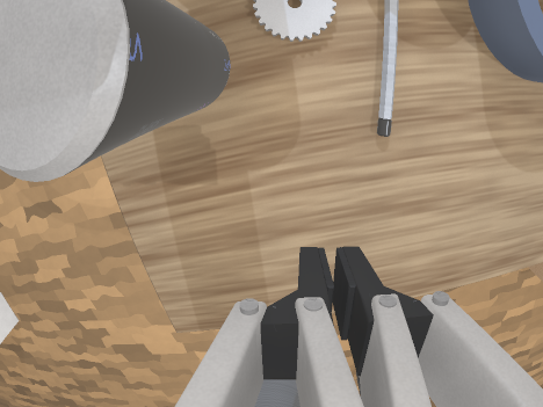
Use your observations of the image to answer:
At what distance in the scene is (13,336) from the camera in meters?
1.36

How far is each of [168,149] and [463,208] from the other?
7.94 inches

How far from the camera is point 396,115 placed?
0.18m

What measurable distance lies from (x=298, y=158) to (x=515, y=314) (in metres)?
1.65

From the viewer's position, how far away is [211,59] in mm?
120

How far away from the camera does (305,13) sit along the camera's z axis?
0.497 feet

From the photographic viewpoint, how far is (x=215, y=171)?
7.66 inches

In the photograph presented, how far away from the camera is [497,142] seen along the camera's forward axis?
0.18m

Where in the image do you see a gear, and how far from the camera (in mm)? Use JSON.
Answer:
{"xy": [288, 16], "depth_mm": 153}

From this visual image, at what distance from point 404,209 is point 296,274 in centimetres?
8.7

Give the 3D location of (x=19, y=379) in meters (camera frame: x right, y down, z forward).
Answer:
(-1.855, 1.237, 1.563)

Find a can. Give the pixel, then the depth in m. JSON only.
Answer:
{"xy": [78, 65], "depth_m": 0.048}

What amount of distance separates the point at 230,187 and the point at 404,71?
0.13m

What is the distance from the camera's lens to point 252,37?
0.538ft

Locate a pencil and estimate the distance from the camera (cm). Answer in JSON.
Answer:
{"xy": [389, 55], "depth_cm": 15.8}

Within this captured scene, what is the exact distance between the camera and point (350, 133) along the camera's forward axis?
18.3 cm

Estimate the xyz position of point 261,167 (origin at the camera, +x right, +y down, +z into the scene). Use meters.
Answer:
(-0.006, -0.022, 0.193)
